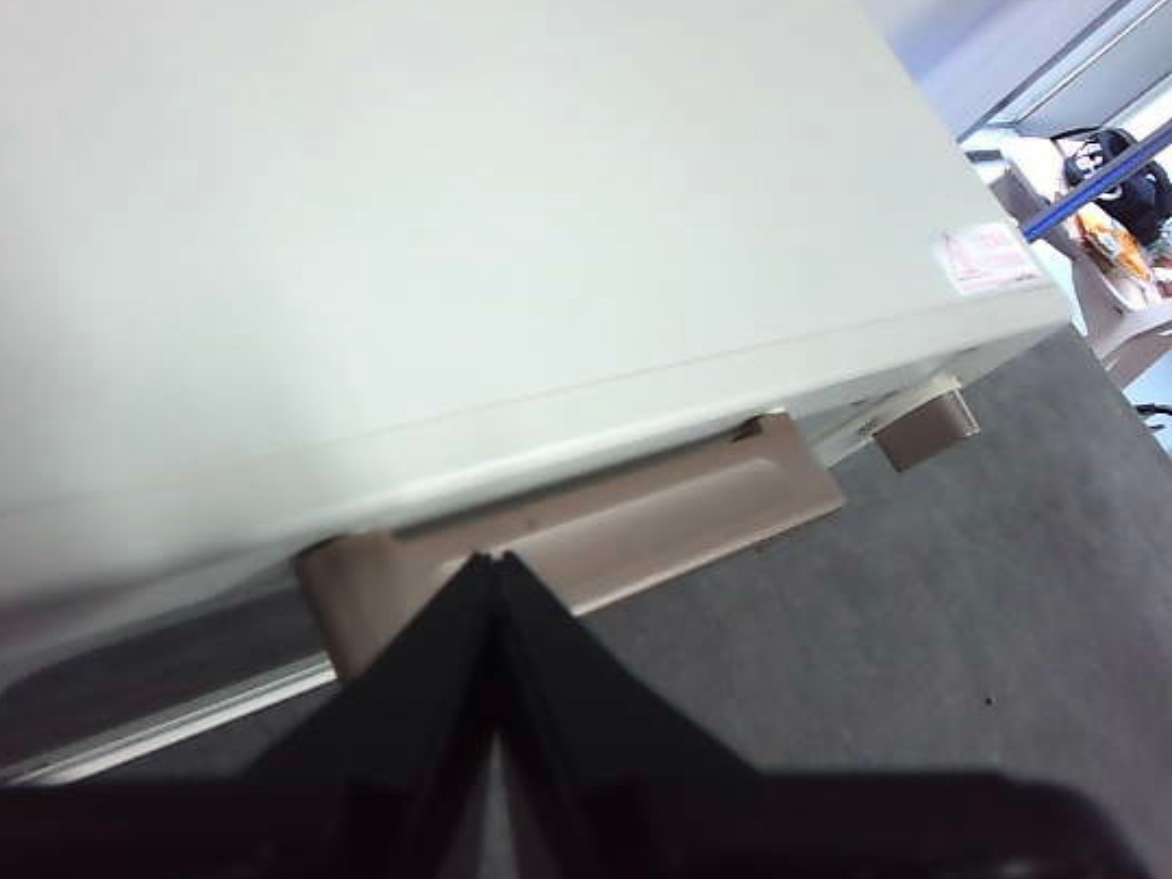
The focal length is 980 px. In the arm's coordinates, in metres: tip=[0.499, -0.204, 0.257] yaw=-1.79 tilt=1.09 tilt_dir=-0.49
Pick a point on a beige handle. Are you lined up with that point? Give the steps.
Beige handle: pixel (607, 525)
Going straight down, the gripper lands at: (403, 707)
Offset right in the image ~ 0.048 m
Offset up in the image ~ 0.049 m
Image right, in the arm's axes = (cos(yaw), sin(yaw)) = (cos(-1.79), sin(-1.79)) = (-0.217, -0.976)
Image up, in the arm's axes = (-sin(yaw), cos(yaw)) = (0.976, -0.217)
Move = offset right * image right + offset up * image up = 0.048 * (-0.217, -0.976) + 0.049 * (0.976, -0.217) = (0.037, -0.057) m
Goal = tip + move = (0.499, -0.204) + (0.037, -0.057) = (0.536, -0.261) m
Distance to move = sqrt(0.037**2 + (-0.057)**2) = 0.068 m
Lined up (within 0.02 m)? 0.068 >= 0.02, so no
